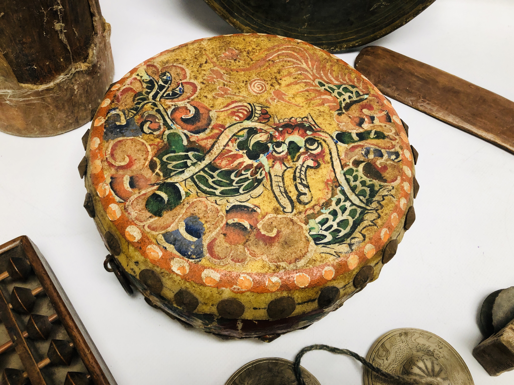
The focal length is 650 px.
From where the camera sits, does the spot at pixel (304, 292) lie nearer than the spot at pixel (234, 70)? -> Yes
Could you estimate how far the painted drum at (249, 183) is from the camera? -> ~50.7 cm
Estimate the camera's range to the spot at pixel (14, 162). -> ~65.6 cm
Tell me the distance between the painted drum at (249, 183) and the spot at pixel (14, 162). -> ~28.2 cm
